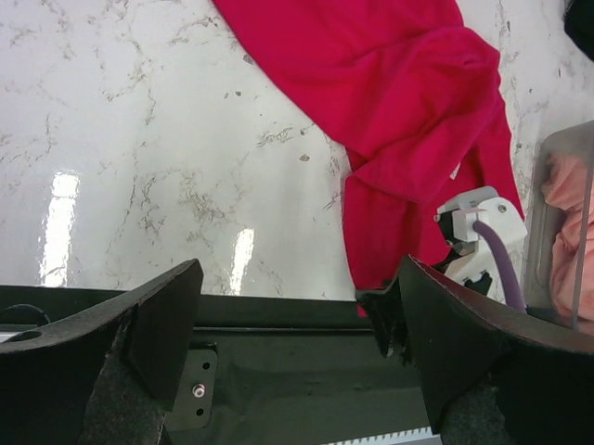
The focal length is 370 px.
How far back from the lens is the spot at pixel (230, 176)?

32.8 centimeters

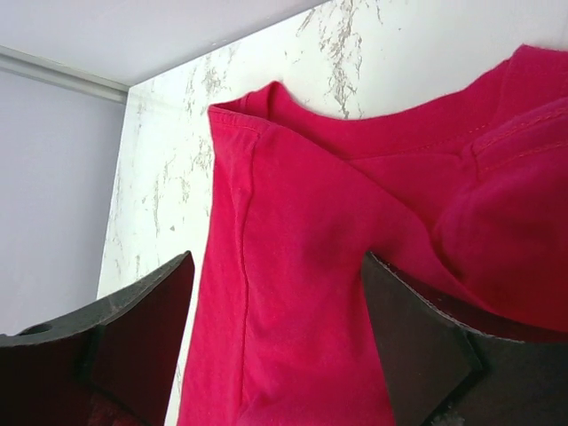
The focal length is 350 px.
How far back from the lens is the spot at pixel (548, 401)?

5.1 centimeters

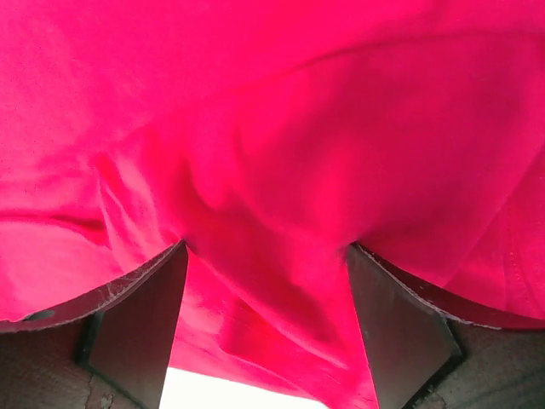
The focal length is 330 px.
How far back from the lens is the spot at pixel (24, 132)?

19.2 centimeters

